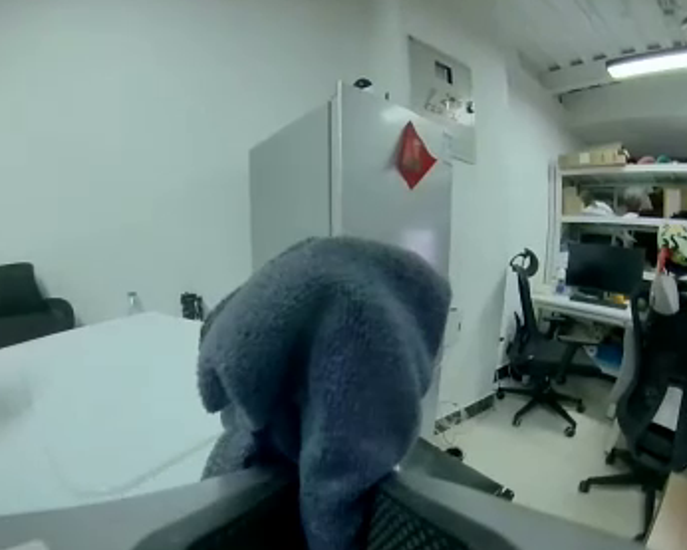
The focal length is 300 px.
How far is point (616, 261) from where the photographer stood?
1.811m

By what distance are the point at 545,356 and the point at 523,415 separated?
1.589 feet

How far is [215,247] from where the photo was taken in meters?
1.158

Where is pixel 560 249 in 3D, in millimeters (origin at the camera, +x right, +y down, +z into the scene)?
(1993, -290, 2424)

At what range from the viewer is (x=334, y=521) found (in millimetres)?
74

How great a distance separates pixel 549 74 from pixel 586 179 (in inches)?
43.51

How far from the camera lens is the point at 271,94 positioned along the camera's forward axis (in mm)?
1213

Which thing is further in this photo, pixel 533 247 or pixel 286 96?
pixel 533 247

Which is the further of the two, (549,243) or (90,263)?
(549,243)

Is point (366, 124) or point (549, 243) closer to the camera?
point (366, 124)

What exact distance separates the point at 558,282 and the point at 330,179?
7.884ft

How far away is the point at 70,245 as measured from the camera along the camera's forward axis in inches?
34.83

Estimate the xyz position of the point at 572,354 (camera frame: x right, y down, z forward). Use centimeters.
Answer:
(133.0, 42.0, 143.6)

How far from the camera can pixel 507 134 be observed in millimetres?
1689

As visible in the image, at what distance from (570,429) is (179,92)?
2.686 metres

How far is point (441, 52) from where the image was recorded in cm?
137.3

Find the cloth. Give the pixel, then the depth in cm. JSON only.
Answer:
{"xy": [324, 350], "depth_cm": 8.1}

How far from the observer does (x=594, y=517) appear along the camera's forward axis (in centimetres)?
84.1
